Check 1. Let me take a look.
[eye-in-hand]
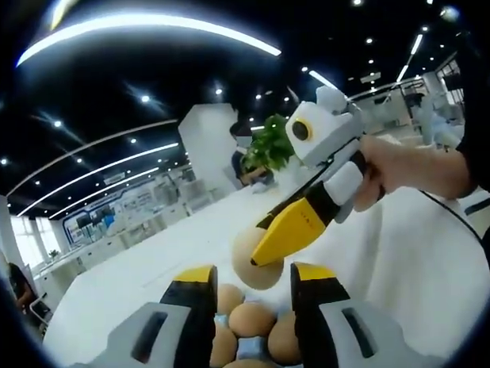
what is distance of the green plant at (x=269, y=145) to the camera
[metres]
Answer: 0.72 m
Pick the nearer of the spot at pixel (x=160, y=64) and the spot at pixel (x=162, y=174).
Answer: the spot at pixel (x=160, y=64)
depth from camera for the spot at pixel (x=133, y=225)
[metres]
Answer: 2.34 m
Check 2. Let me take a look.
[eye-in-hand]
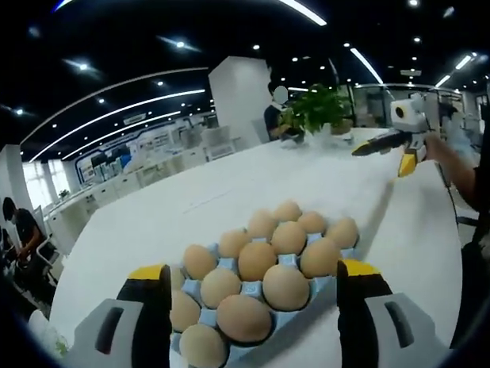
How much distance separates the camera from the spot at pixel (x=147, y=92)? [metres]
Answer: 3.50 m
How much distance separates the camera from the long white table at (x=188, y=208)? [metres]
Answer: 0.45 m
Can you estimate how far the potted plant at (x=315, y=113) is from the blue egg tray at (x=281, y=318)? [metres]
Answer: 0.80 m
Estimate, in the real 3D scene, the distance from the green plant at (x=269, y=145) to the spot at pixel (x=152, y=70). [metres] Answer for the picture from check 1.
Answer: 2.75 m
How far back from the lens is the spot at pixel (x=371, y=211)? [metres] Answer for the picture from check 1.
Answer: 0.25 m
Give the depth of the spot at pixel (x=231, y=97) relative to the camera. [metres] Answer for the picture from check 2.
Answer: 3.26 m
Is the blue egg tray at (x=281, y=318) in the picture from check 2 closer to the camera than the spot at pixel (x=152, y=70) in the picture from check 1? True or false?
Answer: true
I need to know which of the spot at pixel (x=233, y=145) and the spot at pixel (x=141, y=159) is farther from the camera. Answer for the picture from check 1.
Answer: the spot at pixel (x=141, y=159)
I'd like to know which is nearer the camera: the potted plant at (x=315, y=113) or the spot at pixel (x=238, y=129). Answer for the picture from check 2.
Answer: the potted plant at (x=315, y=113)
